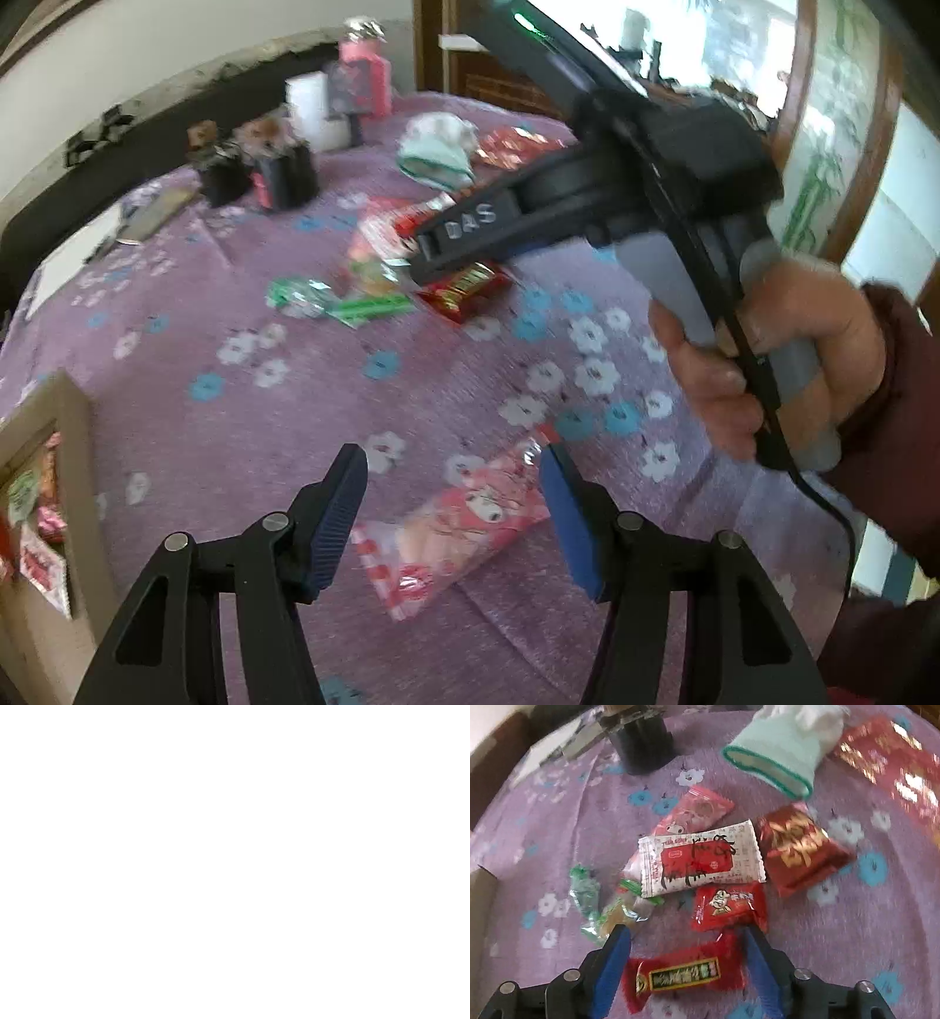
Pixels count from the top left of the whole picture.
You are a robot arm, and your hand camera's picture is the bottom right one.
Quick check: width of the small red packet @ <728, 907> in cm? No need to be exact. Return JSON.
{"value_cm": 2}

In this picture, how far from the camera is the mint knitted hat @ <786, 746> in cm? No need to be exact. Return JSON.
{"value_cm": 14}

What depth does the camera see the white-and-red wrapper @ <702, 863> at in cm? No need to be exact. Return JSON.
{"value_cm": 14}

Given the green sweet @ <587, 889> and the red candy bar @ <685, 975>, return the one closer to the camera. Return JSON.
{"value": "red candy bar"}

